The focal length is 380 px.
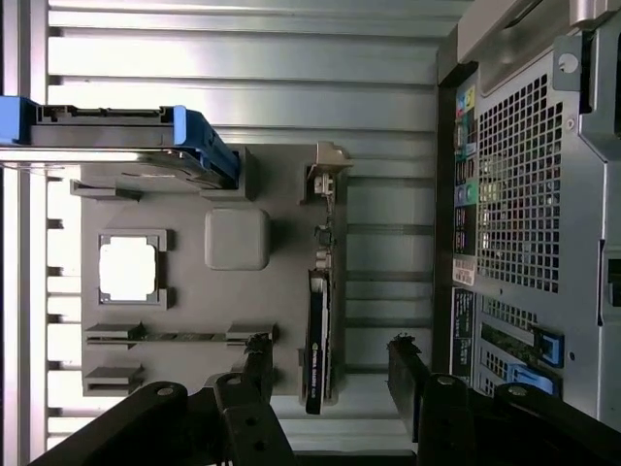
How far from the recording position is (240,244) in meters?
0.176

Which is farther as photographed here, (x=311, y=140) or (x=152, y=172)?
(x=311, y=140)

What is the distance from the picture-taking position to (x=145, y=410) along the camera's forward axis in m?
0.090

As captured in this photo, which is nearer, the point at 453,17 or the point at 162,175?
the point at 162,175

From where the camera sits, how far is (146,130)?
165mm

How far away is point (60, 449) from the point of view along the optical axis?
77mm

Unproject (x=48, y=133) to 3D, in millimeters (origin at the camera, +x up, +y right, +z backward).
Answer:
(46, -114, -165)

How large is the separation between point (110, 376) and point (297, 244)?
0.180m

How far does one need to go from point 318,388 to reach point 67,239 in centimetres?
24.5

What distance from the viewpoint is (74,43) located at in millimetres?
320

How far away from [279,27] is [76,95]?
18.2 centimetres

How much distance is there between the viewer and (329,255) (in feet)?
0.789

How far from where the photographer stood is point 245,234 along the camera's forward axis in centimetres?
17.6

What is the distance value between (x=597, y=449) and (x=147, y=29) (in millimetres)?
381

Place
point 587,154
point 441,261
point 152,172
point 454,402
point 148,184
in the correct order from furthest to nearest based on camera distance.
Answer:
point 441,261
point 148,184
point 152,172
point 587,154
point 454,402

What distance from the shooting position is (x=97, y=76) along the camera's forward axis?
0.321 m

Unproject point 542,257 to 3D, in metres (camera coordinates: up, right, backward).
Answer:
(-0.010, 0.120, -0.195)
